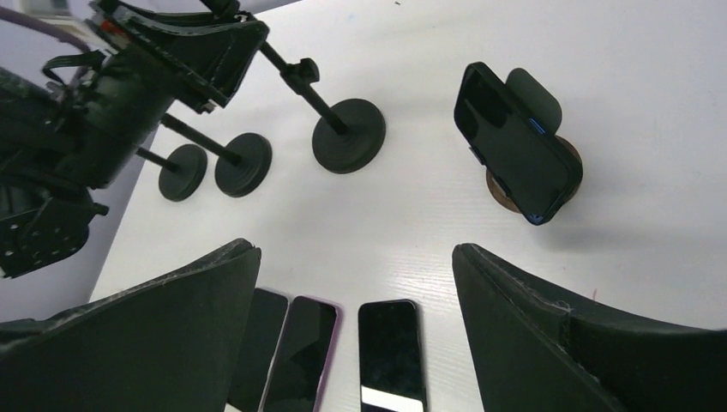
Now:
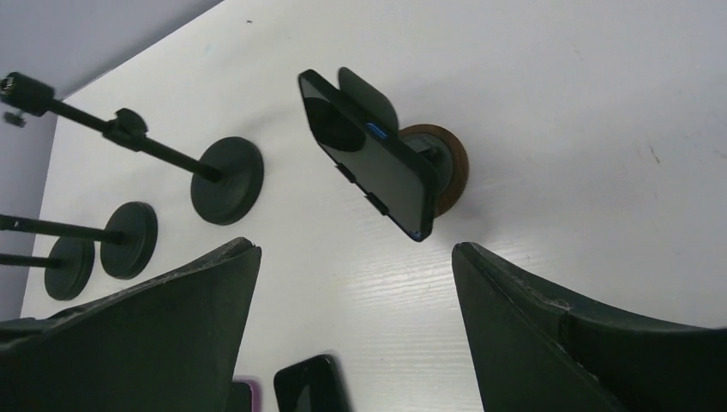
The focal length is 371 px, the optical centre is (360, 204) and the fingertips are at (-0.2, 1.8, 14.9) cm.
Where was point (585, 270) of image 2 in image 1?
[683, 292]
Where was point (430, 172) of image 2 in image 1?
[578, 169]
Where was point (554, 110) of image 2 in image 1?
[677, 150]
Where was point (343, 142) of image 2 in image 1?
[485, 130]
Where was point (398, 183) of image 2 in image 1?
[539, 172]
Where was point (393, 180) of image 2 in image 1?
[534, 169]
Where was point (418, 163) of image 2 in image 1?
[569, 160]
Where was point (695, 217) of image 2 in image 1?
out of view
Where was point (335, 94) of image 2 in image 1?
[502, 88]
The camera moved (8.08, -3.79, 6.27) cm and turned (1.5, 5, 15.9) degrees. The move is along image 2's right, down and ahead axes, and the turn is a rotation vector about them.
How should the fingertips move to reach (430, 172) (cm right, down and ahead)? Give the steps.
In image 1: (578, 169)
Lens distortion: small
With the camera's turn undone = (578, 169) rotated by (-1.5, -5, -15.9) degrees = (521, 129)
Shift in x = 521 - 430 = 91 px
Pixels from centre = 521 - 360 = 161 px
Depth = (focal length * move right - pixels from centre * move ahead) / shift = (371 * 8.08 - 161 * 6.27) / 91 = (2997.68 - 1009.47) / 91 = 1988.21 / 91 = 21.8 cm
Right of the camera = (x - centre x) * depth / focal length = (430 - 360) * 21.8 / 371 = 4.1 cm
Down from the camera = (y - centre y) * depth / focal length = (172 - 204) * 21.8 / 371 = -1.9 cm
From the fingertips = (right, down, depth) - fingertips = (4.1, -1.9, 21.8) - (-0.2, 1.8, 14.9) = (4.3, -3.7, 6.9) cm
Between the fingers? no
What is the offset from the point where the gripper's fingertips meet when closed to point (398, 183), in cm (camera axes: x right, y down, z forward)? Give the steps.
In image 1: (539, 172)
Lens distortion: small
With the camera's turn undone = (539, 172) rotated by (-1.5, -5, -15.9) degrees = (487, 141)
Shift in x = 487 - 398 = 89 px
Pixels from centre = 487 - 360 = 127 px
Depth = (focal length * move right - pixels from centre * move ahead) / shift = (371 * 8.08 - 127 * 6.27) / 89 = (2997.68 - 796.29) / 89 = 2201.39 / 89 = 24.7 cm
Right of the camera = (x - centre x) * depth / focal length = (398 - 360) * 24.7 / 371 = 2.5 cm
Down from the camera = (y - centre y) * depth / focal length = (183 - 204) * 24.7 / 371 = -1.4 cm
From the fingertips = (right, down, depth) - fingertips = (2.5, -1.4, 24.7) - (-0.2, 1.8, 14.9) = (2.7, -3.2, 9.8) cm
Between the fingers? no
